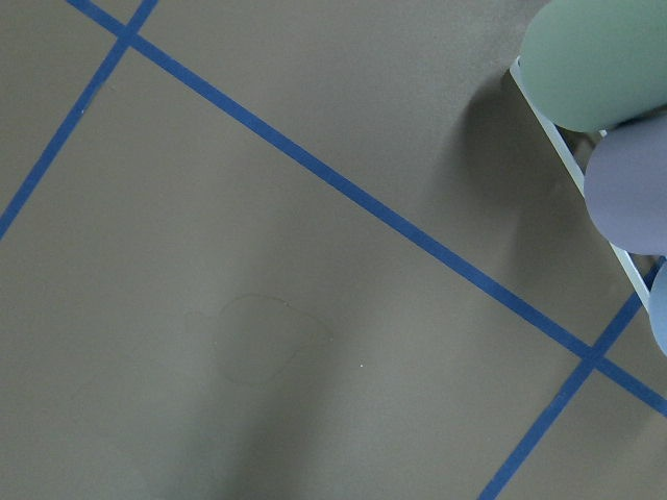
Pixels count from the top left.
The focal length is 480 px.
If I'm looking through this camera, how far away is point (200,244) in inches? Answer: The depth of point (200,244) is 13.6 in.
Distance of point (496,319) from the lens in inches? Answer: In this image, the depth of point (496,319) is roughly 13.0 in.
How far is point (644,277) away from point (596,91) in inches? Answer: Taking depth into account, point (644,277) and point (596,91) are 5.9 in apart.
Determine the distance from point (496,319) to point (233,136). [inches] Answer: Point (233,136) lies at a distance from point (496,319) of about 8.8 in.
Calculate the distance from point (200,244) to point (72,193). [inches] Answer: The distance of point (200,244) from point (72,193) is about 4.1 in.
